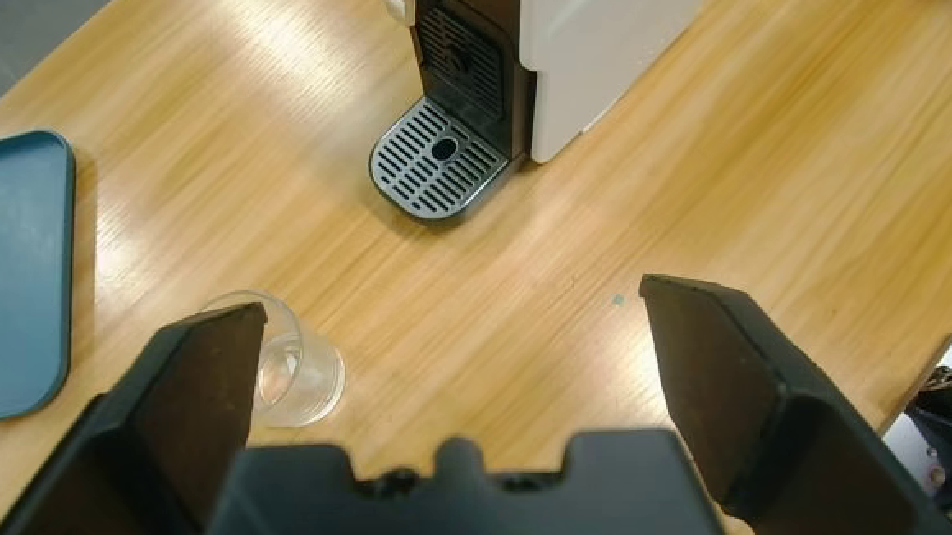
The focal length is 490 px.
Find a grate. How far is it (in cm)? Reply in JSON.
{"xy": [432, 166], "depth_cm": 34.2}
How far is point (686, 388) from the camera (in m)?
0.10
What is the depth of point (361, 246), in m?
0.36
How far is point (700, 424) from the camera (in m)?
0.10
